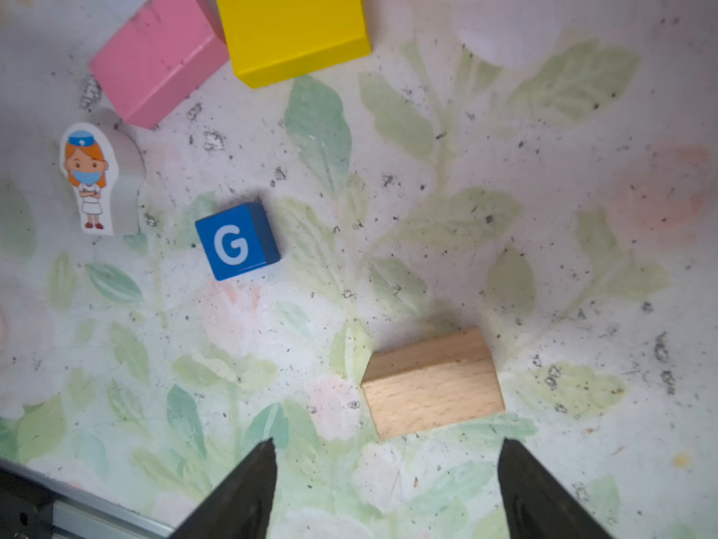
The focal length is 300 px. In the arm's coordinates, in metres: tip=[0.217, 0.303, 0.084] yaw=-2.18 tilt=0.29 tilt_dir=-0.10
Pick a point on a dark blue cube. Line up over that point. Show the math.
Dark blue cube: at (236, 234)
Where the gripper would land: (398, 381)
Gap right in the image ≈ -0.081 m
Gap up in the image ≈ 0.060 m
Image right, in the arm's axes = (cos(yaw), sin(yaw)) = (cos(-2.18), sin(-2.18)) = (-0.572, -0.820)
Image up, in the arm's axes = (-sin(yaw), cos(yaw)) = (0.820, -0.572)
Move = gap right · image right + gap up · image up = -0.081 · (-0.572, -0.820) + 0.060 · (0.820, -0.572) = (0.096, 0.032) m
New position = tip + move = (0.217, 0.303) + (0.096, 0.032) = (0.313, 0.335) m
Distance to move = √(0.096² + 0.032²) = 0.101 m
Already lined up (within 0.02 m)? 0.101 ≥ 0.02, so no
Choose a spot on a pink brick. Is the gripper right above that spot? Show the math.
Pink brick: at (167, 49)
Where the gripper would land: (398, 381)
Gap right in the image ≈ -0.106 m
Gap up in the image ≈ 0.137 m
Image right, in the arm's axes = (cos(yaw), sin(yaw)) = (cos(-2.18), sin(-2.18)) = (-0.572, -0.820)
Image up, in the arm's axes = (-sin(yaw), cos(yaw)) = (0.820, -0.572)
Move = gap right · image right + gap up · image up = -0.106 · (-0.572, -0.820) + 0.137 · (0.820, -0.572) = (0.173, 0.009) m
New position = tip + move = (0.217, 0.303) + (0.173, 0.009) = (0.390, 0.312) m
Distance to move = √(0.173² + 0.009²) = 0.173 m
Lined up (within 0.02 m)? 0.173 ≥ 0.02, so no
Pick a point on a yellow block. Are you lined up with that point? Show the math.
Yellow block: at (290, 38)
Where the gripper would land: (398, 381)
Gap right in the image ≈ -0.049 m
Gap up in the image ≈ 0.138 m
Image right, in the arm's axes = (cos(yaw), sin(yaw)) = (cos(-2.18), sin(-2.18)) = (-0.572, -0.820)
Image up, in the arm's axes = (-sin(yaw), cos(yaw)) = (0.820, -0.572)
Move = gap right · image right + gap up · image up = -0.049 · (-0.572, -0.820) + 0.138 · (0.820, -0.572) = (0.141, -0.039) m
New position = tip + move = (0.217, 0.303) + (0.141, -0.039) = (0.358, 0.264) m
Distance to move = √(0.141² + (-0.039)²) = 0.146 m
Lined up (within 0.02 m)? 0.146 ≥ 0.02, so no
